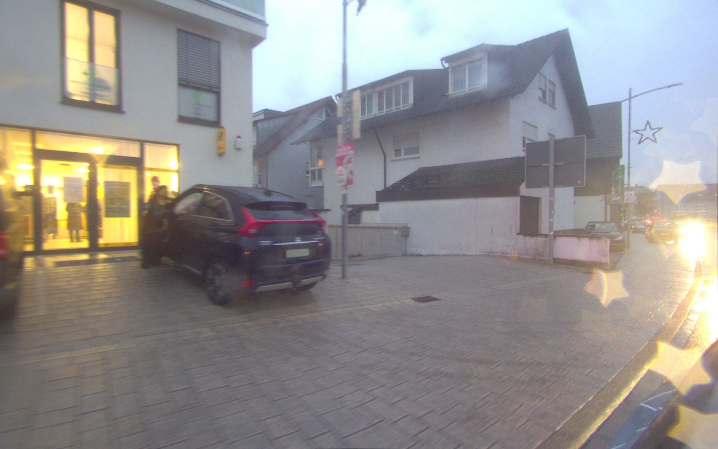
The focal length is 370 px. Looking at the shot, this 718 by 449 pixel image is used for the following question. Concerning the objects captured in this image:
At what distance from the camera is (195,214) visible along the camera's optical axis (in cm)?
621

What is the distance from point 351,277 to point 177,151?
6142 millimetres

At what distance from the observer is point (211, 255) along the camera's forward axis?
223 inches

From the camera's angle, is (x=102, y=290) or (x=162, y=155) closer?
(x=102, y=290)

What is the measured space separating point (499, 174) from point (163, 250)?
1219cm

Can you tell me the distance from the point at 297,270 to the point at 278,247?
0.45 meters

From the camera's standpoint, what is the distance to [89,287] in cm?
555

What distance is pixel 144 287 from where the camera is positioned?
5736mm

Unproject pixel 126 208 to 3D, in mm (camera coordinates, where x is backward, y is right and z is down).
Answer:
(-9570, -5881, -281)

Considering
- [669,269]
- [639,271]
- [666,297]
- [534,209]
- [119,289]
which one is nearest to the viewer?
[119,289]

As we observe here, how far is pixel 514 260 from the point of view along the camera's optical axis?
469 inches

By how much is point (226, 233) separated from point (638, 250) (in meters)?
21.0

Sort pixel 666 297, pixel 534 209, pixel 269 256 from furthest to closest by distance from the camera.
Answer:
pixel 534 209, pixel 666 297, pixel 269 256

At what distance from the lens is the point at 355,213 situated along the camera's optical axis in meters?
18.5

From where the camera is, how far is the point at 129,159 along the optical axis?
31.4 ft

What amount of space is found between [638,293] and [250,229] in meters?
7.98

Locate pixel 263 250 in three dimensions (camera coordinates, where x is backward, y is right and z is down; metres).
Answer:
(-5.15, -1.26, 0.40)

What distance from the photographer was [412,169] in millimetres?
20120

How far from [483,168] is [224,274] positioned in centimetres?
1316

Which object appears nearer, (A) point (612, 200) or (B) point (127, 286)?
(B) point (127, 286)

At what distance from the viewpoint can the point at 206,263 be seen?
223 inches

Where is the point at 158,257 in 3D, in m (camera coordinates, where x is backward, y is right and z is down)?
(-6.48, -3.41, 0.62)
